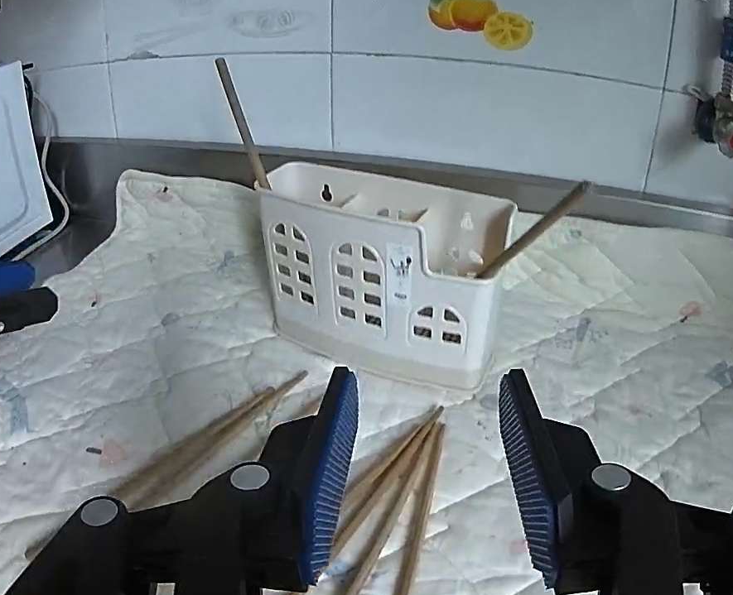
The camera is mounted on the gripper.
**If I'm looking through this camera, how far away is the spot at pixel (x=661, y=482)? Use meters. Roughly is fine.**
0.30

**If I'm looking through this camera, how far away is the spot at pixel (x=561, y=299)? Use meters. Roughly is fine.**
0.49

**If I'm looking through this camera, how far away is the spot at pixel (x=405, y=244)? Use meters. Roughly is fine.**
0.34

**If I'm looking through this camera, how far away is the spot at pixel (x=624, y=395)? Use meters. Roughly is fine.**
0.38

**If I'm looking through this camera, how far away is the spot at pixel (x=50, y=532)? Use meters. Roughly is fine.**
0.28

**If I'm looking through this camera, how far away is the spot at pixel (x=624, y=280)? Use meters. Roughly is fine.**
0.46

